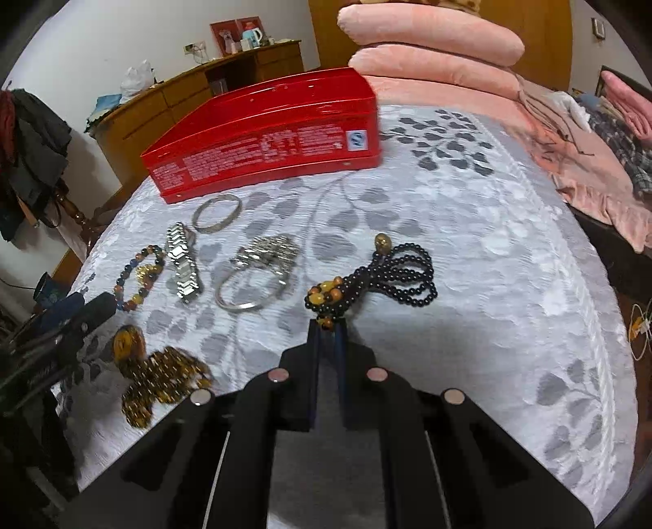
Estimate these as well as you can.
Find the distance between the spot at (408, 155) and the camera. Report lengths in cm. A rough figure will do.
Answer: 22 cm
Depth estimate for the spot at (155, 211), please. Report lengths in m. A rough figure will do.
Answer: 0.24 m
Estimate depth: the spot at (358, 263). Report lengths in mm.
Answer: 152 mm
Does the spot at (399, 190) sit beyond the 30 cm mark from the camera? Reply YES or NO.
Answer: NO
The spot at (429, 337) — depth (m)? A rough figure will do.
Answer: 0.12 m
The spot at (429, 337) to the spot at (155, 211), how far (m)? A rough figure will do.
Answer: 0.30 m
